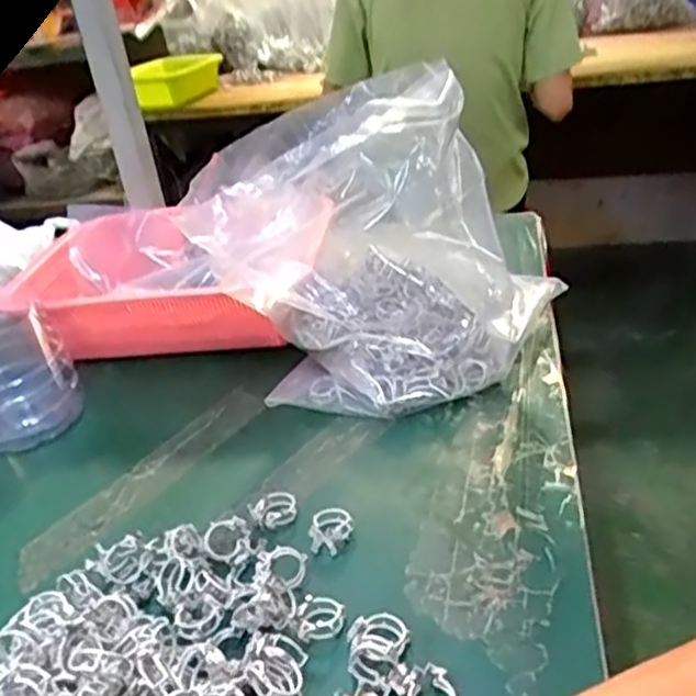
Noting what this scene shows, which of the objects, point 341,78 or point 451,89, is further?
point 341,78

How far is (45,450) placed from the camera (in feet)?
2.033

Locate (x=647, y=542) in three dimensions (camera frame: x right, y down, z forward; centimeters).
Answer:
(54.7, 35.6, 134.4)

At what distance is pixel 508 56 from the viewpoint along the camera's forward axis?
1108 mm

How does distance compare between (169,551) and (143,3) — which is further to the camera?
(143,3)

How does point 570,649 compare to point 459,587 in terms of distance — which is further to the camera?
point 459,587

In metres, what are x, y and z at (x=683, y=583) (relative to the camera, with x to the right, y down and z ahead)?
(0.595, 0.418, 1.304)

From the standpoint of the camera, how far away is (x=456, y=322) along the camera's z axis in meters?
0.560

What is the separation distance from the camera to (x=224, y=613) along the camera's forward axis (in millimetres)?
408

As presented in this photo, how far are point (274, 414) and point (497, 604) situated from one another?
0.249m

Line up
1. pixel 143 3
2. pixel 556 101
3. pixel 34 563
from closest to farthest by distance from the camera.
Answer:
1. pixel 34 563
2. pixel 556 101
3. pixel 143 3

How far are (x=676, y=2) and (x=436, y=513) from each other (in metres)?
1.041

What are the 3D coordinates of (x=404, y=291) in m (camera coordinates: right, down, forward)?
(0.045, -0.045, 0.586)

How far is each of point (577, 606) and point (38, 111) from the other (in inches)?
76.02

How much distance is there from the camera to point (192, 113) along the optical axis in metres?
1.572

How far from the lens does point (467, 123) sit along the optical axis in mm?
1231

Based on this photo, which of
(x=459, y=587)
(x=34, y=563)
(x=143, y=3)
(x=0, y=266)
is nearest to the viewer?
(x=459, y=587)

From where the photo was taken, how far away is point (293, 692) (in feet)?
1.148

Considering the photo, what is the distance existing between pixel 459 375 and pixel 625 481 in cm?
97.9

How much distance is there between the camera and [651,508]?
1371mm

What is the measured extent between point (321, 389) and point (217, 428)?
8.8 cm

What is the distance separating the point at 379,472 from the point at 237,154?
0.269 metres

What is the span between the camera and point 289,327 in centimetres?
59.5
